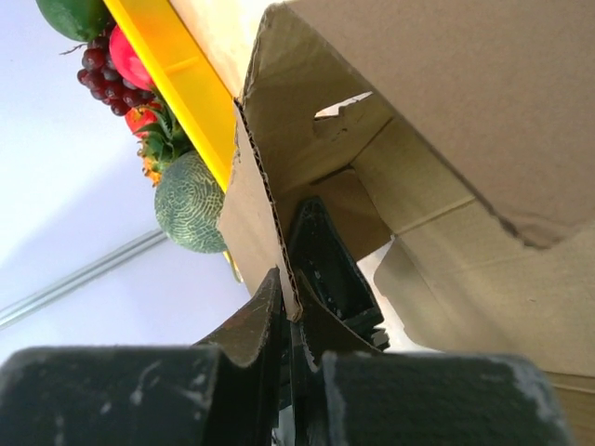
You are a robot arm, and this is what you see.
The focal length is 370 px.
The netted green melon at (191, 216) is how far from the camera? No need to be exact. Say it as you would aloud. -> Fifteen inches.
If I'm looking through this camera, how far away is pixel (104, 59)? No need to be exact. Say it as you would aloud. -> Sixteen inches.
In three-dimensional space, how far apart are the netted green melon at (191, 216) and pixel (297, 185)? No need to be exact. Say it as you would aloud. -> Seven inches.
